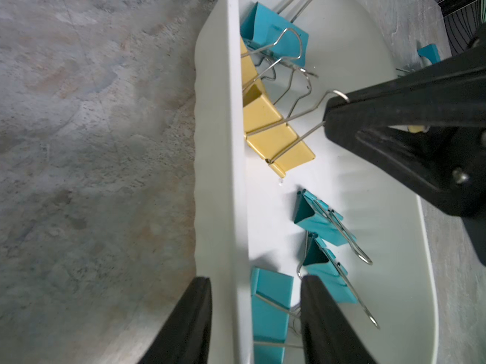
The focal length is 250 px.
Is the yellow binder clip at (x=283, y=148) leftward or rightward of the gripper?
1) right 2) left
1)
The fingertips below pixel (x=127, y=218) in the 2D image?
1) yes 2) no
1)
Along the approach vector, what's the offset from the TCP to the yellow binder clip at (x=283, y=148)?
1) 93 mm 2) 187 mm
1)
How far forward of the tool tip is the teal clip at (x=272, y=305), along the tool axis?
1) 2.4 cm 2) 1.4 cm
1)
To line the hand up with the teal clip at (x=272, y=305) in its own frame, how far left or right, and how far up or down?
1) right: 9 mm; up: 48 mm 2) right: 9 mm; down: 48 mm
2)
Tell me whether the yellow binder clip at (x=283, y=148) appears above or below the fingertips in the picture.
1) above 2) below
1)
